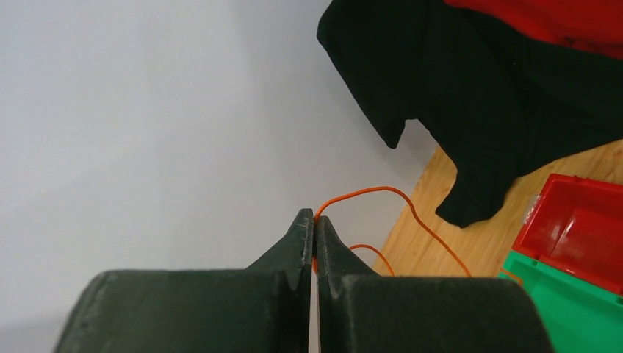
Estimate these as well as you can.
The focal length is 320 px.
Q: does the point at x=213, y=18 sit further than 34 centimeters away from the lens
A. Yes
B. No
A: A. Yes
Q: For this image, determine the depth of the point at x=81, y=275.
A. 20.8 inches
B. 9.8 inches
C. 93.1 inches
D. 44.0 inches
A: A. 20.8 inches
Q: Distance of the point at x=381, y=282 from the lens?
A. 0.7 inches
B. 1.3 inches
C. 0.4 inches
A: B. 1.3 inches
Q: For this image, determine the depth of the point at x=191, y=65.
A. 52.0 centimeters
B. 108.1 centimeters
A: A. 52.0 centimeters
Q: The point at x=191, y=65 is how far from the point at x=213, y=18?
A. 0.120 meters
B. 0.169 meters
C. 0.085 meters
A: C. 0.085 meters
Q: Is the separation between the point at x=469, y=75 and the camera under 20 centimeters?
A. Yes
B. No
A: B. No
